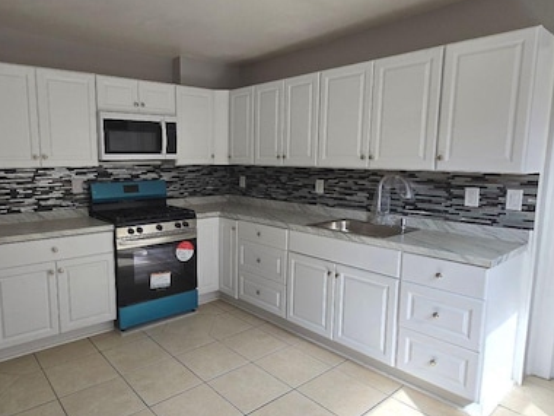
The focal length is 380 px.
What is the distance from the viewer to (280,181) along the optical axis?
3.94m

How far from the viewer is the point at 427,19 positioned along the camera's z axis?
9.27 feet

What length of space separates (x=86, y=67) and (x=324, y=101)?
2.05 m

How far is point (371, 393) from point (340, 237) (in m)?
0.97

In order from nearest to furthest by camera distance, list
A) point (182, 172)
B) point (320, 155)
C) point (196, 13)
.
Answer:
1. point (196, 13)
2. point (320, 155)
3. point (182, 172)

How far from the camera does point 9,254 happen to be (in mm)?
2302

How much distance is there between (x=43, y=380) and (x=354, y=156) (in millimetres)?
2611

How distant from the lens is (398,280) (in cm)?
247

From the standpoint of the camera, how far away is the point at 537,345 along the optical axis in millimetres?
2709

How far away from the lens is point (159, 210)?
3.22 m

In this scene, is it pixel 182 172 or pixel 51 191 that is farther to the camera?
pixel 182 172

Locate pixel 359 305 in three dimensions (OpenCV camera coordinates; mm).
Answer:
(523, 651, 2660)

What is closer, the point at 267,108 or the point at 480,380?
the point at 480,380

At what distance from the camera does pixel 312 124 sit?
3152 mm

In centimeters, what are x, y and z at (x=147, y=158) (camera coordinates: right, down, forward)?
(-116, -44, 324)

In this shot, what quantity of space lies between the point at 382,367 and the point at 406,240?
85cm

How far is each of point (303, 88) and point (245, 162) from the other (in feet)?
3.05

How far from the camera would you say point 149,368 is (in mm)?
2453

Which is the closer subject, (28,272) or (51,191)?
(28,272)

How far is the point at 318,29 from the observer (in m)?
3.10

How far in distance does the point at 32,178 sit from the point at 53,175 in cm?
16

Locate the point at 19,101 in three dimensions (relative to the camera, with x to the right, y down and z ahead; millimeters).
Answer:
(-1855, -769, 2488)

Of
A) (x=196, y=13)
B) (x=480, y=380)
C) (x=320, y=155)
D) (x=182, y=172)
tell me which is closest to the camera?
(x=480, y=380)
